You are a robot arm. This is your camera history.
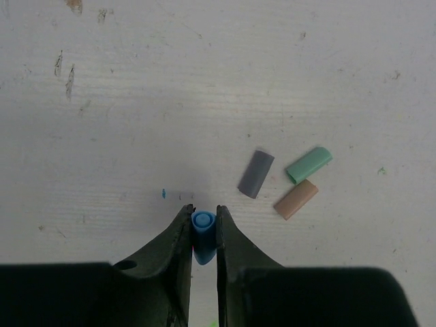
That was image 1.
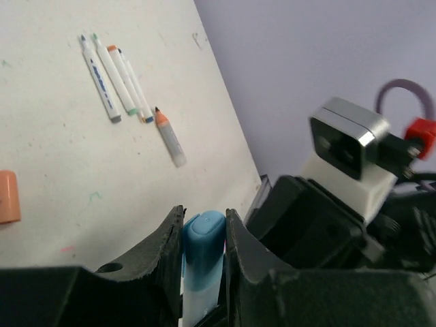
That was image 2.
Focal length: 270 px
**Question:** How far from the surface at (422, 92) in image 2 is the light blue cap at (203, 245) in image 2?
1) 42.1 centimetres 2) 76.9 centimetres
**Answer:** 2

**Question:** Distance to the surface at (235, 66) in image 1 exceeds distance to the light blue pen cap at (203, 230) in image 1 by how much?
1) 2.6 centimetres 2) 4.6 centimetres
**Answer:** 2

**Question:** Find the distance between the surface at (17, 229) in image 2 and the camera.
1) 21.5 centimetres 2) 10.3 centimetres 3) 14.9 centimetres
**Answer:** 1

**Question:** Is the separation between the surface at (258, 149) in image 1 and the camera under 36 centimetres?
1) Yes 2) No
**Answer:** 1

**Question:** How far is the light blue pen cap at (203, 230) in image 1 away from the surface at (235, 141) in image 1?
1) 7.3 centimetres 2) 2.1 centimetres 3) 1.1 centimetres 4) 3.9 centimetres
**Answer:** 1

